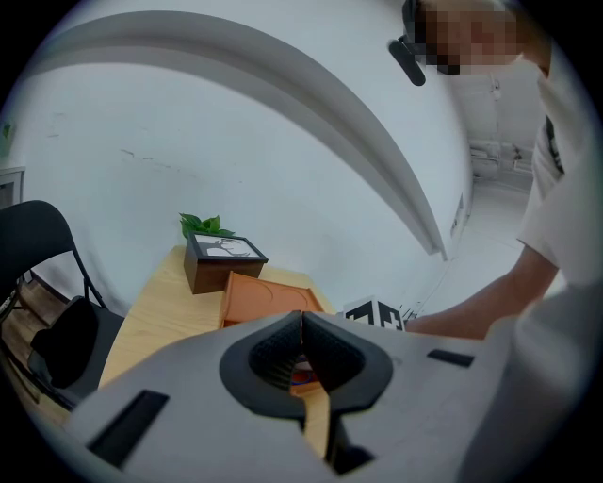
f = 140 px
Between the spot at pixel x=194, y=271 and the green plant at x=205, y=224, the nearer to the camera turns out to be the spot at pixel x=194, y=271.
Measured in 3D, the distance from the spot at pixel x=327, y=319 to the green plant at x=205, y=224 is 50.9 centimetres.
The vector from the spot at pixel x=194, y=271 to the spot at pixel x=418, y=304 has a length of 303.9 centimetres.
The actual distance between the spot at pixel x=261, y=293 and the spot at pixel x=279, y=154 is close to 50.0 centimetres.
